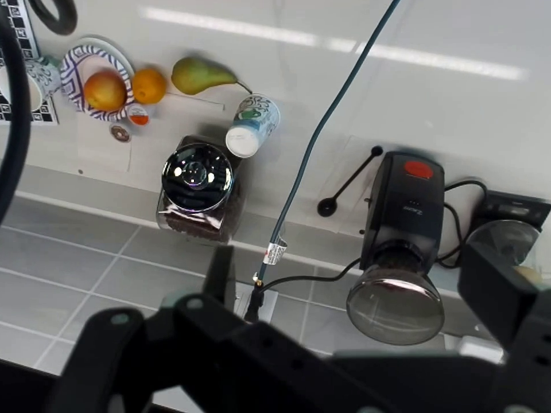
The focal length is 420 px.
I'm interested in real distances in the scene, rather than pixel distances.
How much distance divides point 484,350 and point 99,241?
787 millimetres

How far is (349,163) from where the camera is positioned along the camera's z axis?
85.4cm

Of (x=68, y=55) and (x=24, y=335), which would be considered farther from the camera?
(x=68, y=55)

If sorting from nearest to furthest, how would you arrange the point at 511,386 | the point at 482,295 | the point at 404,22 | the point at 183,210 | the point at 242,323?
the point at 511,386
the point at 242,323
the point at 482,295
the point at 404,22
the point at 183,210

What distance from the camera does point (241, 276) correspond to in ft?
2.788

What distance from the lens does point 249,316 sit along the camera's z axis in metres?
0.763

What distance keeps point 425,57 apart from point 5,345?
0.849 m

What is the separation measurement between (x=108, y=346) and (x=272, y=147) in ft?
2.597

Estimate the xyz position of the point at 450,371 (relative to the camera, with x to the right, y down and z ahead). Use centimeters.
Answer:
(3.8, 3.6, 9.1)

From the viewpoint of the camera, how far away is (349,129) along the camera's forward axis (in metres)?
0.809

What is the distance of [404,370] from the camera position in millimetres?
91

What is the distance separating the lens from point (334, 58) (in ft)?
2.414

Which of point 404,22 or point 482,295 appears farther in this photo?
point 404,22

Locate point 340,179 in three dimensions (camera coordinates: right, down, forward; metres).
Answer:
(0.136, -0.057, 0.882)

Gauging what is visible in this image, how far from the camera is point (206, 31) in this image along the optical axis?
2.491ft

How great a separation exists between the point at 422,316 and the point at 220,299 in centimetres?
52.7

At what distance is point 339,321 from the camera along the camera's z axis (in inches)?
31.13

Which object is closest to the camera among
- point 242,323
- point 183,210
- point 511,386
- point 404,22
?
point 511,386

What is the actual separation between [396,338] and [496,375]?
22.81 inches

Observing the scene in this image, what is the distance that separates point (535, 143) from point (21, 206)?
3.505 feet

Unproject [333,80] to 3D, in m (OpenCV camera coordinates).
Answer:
(0.103, -0.227, 0.759)

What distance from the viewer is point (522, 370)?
3.18 inches

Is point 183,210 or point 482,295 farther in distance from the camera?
point 183,210
